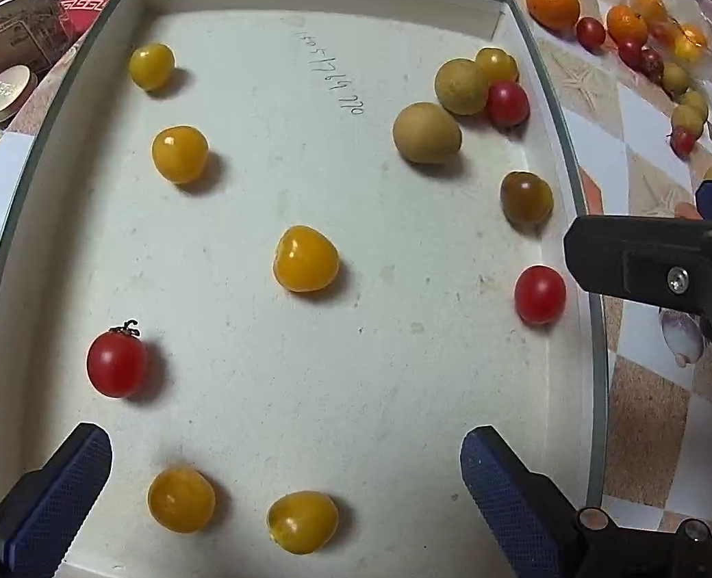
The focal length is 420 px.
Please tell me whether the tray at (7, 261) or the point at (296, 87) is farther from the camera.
the point at (296, 87)

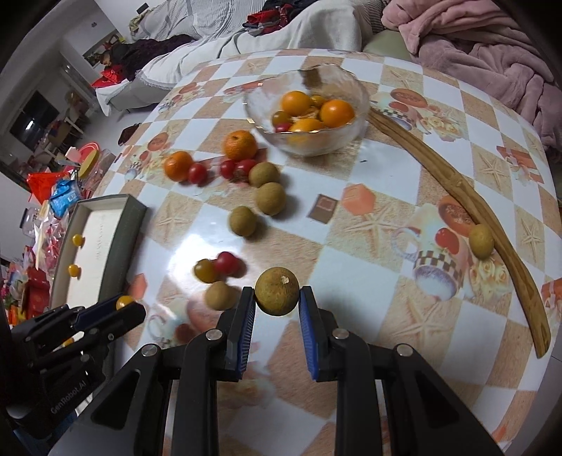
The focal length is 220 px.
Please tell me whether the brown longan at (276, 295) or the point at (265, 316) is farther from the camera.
the point at (265, 316)

